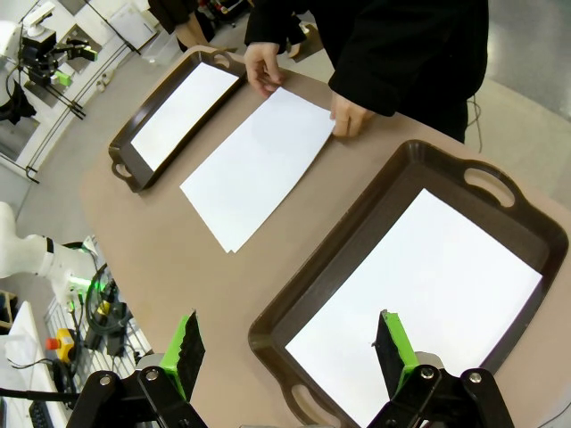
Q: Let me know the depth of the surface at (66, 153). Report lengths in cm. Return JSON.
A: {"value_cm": 320.6}
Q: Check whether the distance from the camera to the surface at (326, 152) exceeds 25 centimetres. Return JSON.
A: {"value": true}
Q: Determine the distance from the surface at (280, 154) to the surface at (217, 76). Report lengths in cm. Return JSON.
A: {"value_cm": 35.6}
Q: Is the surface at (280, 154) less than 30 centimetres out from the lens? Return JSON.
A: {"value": false}
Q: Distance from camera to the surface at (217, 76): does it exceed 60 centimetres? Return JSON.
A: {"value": true}
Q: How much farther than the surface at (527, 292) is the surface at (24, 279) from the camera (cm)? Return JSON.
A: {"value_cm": 238.7}
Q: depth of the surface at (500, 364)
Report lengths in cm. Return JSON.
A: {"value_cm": 28.8}
